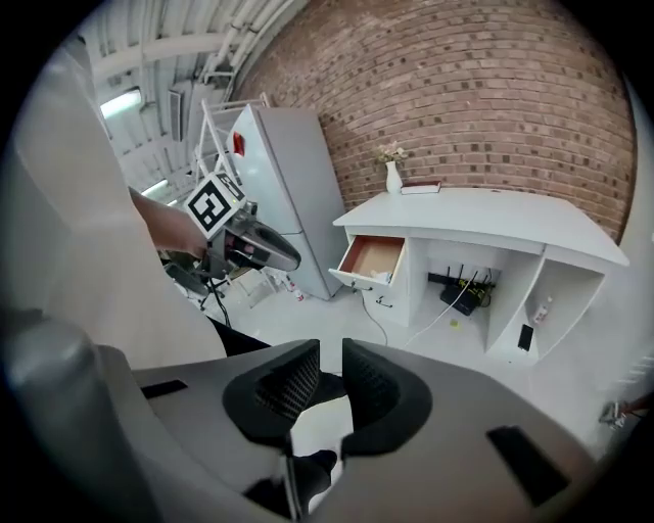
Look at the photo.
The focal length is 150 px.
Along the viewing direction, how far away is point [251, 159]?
approx. 90.9 cm

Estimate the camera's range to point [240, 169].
approx. 105.4 cm

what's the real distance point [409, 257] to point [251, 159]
approx. 115.5 cm

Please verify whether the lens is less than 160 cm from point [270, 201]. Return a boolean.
true

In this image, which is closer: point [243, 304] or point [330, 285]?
point [330, 285]

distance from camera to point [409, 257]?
approx. 67.4 cm

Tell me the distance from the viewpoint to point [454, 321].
approx. 84.6 cm

